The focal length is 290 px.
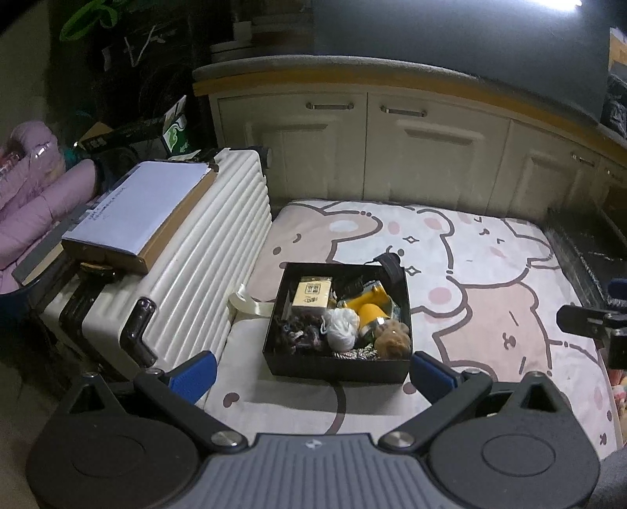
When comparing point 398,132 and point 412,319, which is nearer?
point 412,319

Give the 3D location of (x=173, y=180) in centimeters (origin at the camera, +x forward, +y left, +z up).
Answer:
(37.2, 19.7, 14.5)

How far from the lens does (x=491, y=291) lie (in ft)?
1.606

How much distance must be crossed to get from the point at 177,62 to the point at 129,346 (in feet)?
2.051

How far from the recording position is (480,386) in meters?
0.077

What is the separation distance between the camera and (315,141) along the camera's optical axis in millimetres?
627

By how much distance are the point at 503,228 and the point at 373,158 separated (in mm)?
384

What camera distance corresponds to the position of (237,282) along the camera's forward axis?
1.587 feet

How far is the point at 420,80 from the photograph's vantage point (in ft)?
1.503

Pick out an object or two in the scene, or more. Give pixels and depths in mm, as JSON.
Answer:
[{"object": "white ribbed suitcase", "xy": [203, 251], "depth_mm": 360}, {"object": "cartoon bear mat", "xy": [490, 313], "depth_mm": 452}, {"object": "brown plush", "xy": [393, 336], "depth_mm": 359}, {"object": "white ball", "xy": [341, 327], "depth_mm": 376}, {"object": "black open box", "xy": [333, 368], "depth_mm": 367}, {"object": "tan card pack", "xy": [312, 296], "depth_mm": 447}]

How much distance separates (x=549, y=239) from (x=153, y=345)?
2.914ft

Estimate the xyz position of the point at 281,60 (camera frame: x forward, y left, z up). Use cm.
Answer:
(46.3, 5.6, 44.1)

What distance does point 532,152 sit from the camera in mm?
529

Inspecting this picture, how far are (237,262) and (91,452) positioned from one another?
1.452 ft

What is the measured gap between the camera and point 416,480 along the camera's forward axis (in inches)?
1.77

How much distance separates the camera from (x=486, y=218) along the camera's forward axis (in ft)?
2.153

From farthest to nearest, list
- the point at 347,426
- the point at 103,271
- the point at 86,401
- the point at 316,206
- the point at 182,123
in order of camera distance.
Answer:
1. the point at 316,206
2. the point at 182,123
3. the point at 347,426
4. the point at 103,271
5. the point at 86,401

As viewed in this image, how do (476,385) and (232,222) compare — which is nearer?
(476,385)
